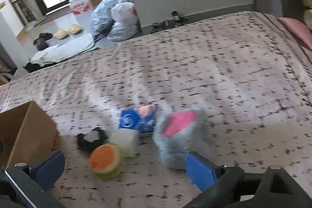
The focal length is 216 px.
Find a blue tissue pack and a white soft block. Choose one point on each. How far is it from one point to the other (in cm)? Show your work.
Blue tissue pack: pixel (137, 117), depth ≈ 36.5 cm
White soft block: pixel (126, 141), depth ≈ 32.5 cm
Offset in the image plane ≈ 3.9 cm
Depth offset = 36.5 - 32.5 = 4.0 cm
Total distance = √(offset in the image plane² + depth offset²) = √(3.9² + 4.0²) = 5.6 cm
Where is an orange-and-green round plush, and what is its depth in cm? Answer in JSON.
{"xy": [104, 161], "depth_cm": 30.6}
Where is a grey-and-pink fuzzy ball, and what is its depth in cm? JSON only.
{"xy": [179, 134], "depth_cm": 26.4}
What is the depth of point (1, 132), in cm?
43.2
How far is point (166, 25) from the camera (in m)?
1.414
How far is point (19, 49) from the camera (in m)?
1.852
